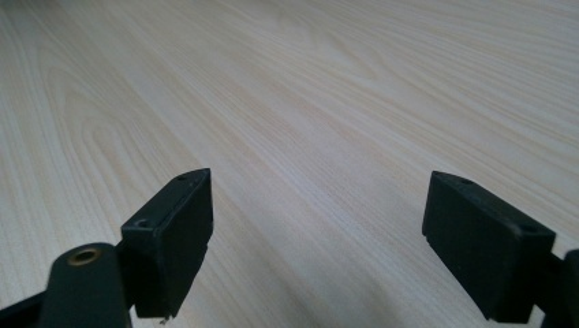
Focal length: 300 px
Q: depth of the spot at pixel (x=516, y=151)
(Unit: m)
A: 0.165 meters.
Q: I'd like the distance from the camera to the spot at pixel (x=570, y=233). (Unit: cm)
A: 13.5 centimeters.
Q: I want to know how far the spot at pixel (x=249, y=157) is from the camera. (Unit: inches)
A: 6.8 inches.
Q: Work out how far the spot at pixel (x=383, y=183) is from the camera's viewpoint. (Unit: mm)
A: 157 millimeters.
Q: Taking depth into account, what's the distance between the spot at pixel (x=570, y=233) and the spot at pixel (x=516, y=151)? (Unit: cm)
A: 4.9 centimeters.
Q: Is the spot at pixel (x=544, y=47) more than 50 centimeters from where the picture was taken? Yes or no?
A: No.
